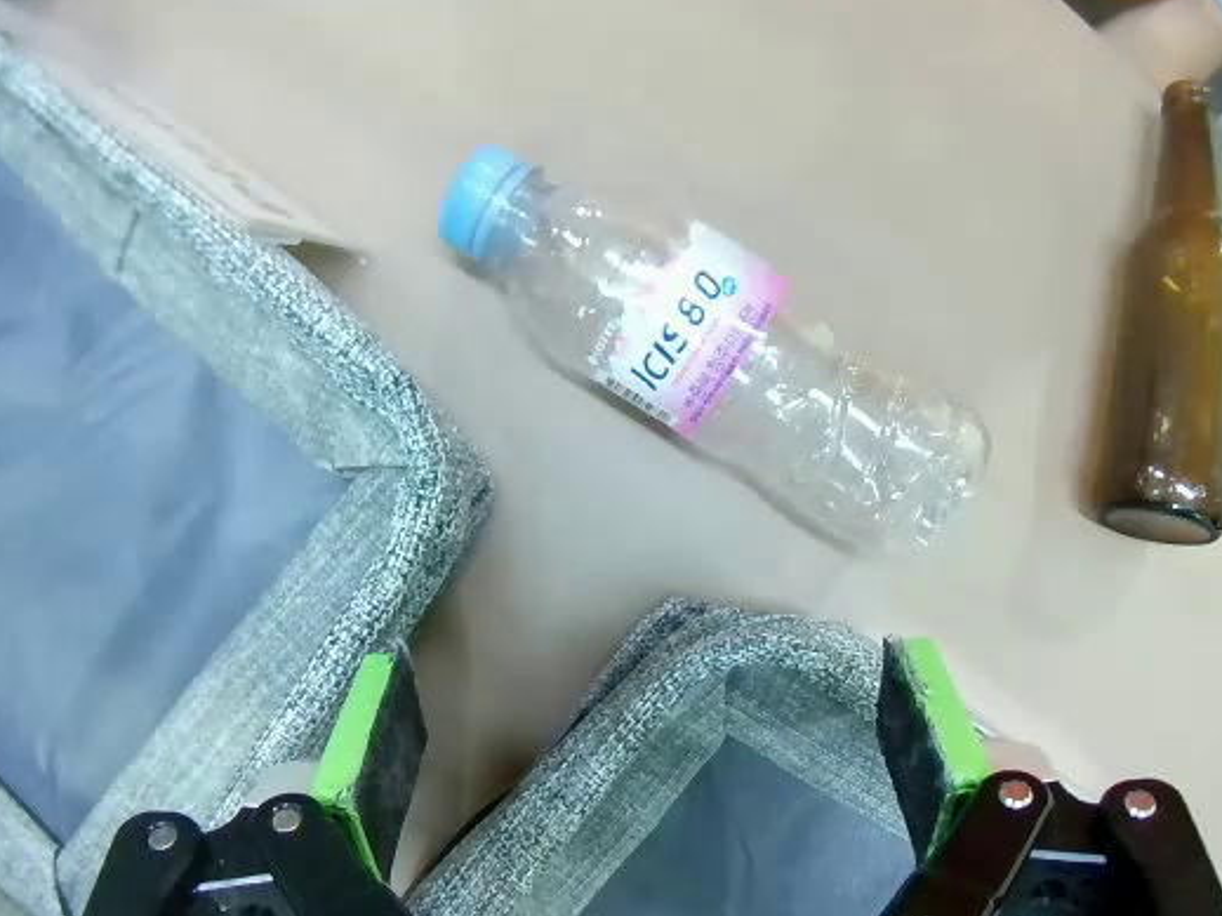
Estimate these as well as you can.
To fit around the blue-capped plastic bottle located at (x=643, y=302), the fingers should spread 5.6 cm.
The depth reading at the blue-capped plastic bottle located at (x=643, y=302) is 23.9 cm.
